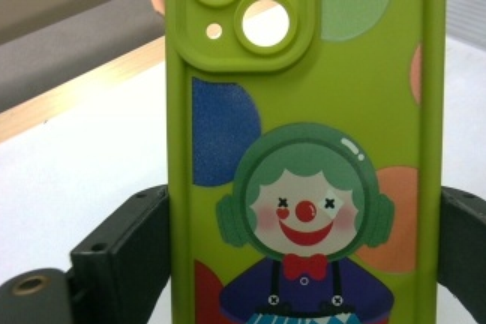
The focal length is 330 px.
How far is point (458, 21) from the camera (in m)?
0.33
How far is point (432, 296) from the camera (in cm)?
8.5
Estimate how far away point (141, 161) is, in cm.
26.2
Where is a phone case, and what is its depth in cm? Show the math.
Pixel: (305, 78)
Edges: (168, 180), (438, 180)
Size in pixels = 438 - 168 = 270 px
Physical size ≈ 6.8 cm
Depth = focal length * physical size / size in pixels = 330 * 6.8 / 270 = 8.3 cm
